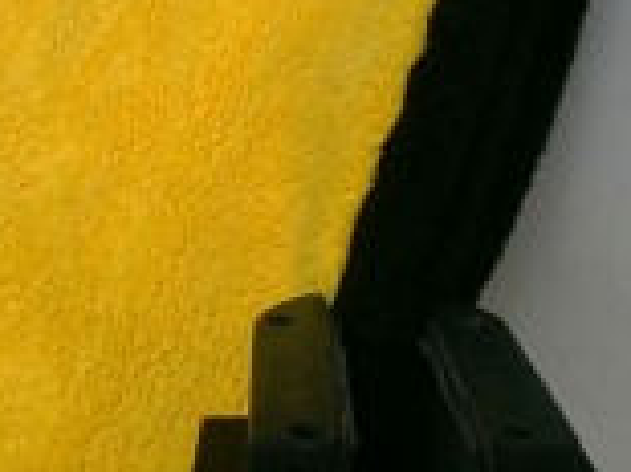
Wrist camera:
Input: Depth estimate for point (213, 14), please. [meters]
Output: Approx. 0.164 meters
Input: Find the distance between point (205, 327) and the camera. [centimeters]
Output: Approx. 12.4 centimeters
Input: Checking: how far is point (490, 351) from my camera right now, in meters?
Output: Approx. 0.088 meters
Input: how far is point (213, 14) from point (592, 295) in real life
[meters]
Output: Approx. 0.084 meters
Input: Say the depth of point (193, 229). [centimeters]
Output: Approx. 13.7 centimeters
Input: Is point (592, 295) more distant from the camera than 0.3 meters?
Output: No
